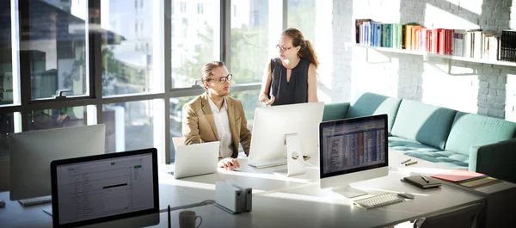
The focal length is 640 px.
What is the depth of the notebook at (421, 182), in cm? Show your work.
Edges: (403, 177), (440, 186)
Physical size ≈ 22.7 cm
Size in the image = sqrt((440 - 403)^2 + (186 - 177)^2) = 38 px
Depth = focal length * physical size / size in the image = 640 * 22.7 / 38 = 382.3 cm
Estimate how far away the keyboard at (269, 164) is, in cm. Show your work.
Edges: (250, 166), (287, 161)
Physical size ≈ 24.5 cm
Size in the image = sqrt((287 - 250)^2 + (166 - 161)^2) = 37 px
Depth = focal length * physical size / size in the image = 640 * 24.5 / 37 = 423.8 cm
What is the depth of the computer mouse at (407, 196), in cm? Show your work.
Edges: (397, 194), (414, 197)
Physical size ≈ 9.9 cm
Size in the image = sqrt((414 - 397)^2 + (197 - 194)^2) = 17 px
Depth = focal length * physical size / size in the image = 640 * 9.9 / 17 = 372.7 cm
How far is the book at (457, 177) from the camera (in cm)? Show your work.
Edges: (429, 175), (485, 175)
Physical size ≈ 35.5 cm
Size in the image = 485 - 429 = 56 px
Depth = focal length * physical size / size in the image = 640 * 35.5 / 56 = 405.7 cm
